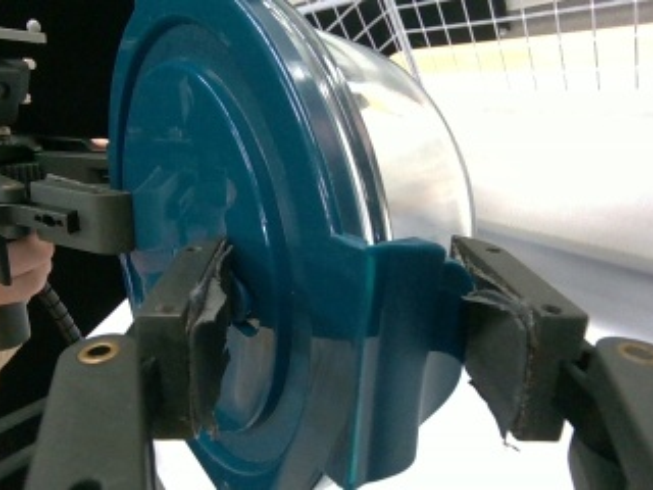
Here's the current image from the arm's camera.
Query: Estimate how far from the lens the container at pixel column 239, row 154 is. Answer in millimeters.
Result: 88 millimeters
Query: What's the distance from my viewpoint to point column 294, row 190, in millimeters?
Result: 77 millimeters
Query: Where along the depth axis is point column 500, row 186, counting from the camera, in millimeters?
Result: 351 millimeters
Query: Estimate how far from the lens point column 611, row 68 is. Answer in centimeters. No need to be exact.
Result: 38 centimeters
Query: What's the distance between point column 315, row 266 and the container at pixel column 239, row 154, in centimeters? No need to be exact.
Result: 3 centimeters
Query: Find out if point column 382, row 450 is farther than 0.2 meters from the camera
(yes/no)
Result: no
